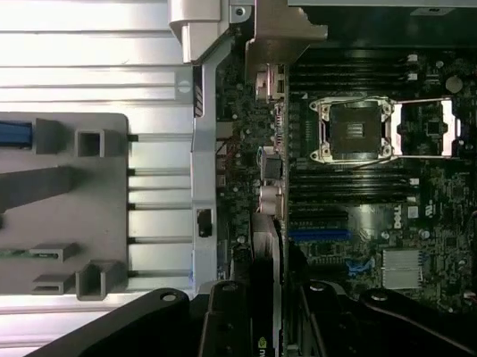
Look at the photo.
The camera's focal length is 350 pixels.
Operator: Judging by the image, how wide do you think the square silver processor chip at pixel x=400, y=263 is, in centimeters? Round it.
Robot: 5
